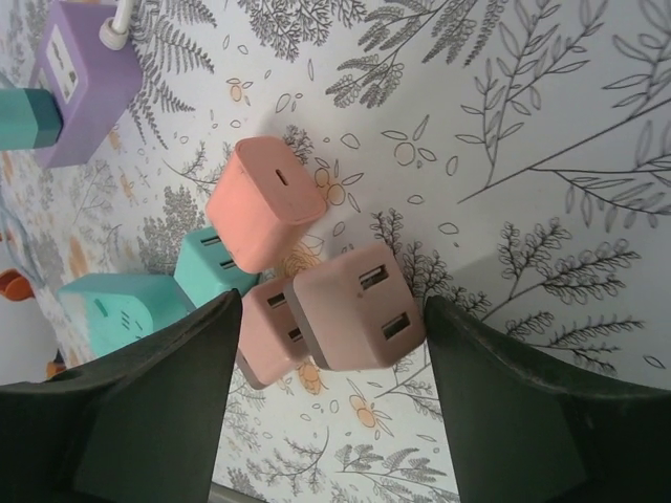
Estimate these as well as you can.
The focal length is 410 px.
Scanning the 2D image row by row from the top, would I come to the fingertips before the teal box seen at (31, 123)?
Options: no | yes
no
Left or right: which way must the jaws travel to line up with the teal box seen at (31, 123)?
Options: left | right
left
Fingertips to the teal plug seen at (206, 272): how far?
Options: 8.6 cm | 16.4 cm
8.6 cm
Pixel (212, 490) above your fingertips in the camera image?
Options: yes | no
no
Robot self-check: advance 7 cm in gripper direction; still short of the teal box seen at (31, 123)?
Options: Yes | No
Yes
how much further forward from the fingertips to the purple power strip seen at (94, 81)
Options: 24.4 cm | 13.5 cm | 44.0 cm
13.5 cm
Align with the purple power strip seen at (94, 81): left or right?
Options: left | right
left
